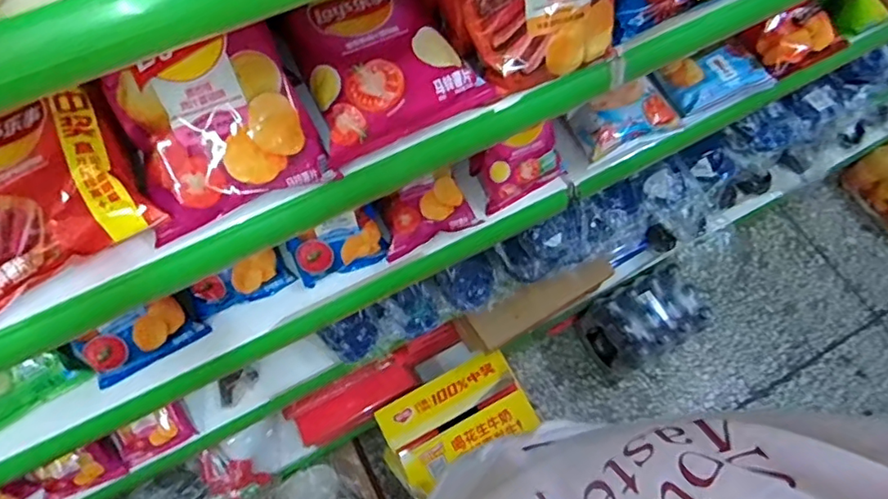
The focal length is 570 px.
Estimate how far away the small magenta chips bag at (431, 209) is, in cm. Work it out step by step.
Endpoints: (388, 260), (481, 220)
Physical span ≈ 13.5 cm
Apparent span = √((481 − 388)² + (260 − 220)²) = 101 px
Depth = focal length × physical span ÷ apparent span = 570 × 13.5 ÷ 101 = 76.2 cm
